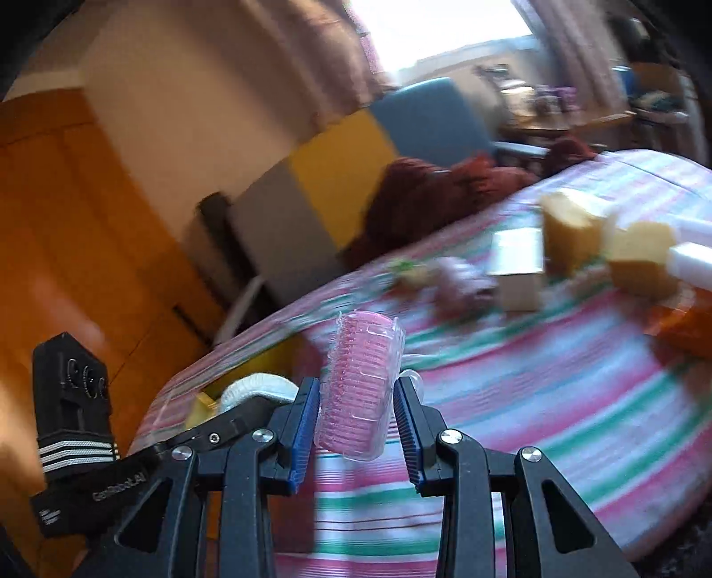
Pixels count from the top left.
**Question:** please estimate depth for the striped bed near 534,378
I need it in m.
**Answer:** Roughly 0.186m from the viewpoint.

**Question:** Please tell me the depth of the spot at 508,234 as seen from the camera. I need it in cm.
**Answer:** I'd say 27.8cm.

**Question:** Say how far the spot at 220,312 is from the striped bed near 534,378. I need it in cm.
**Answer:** roughly 158.6cm

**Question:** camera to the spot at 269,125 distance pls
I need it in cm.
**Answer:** Looks like 102.3cm.

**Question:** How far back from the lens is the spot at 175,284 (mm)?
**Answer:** Maybe 1220mm.

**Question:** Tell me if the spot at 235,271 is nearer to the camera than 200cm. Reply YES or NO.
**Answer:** YES

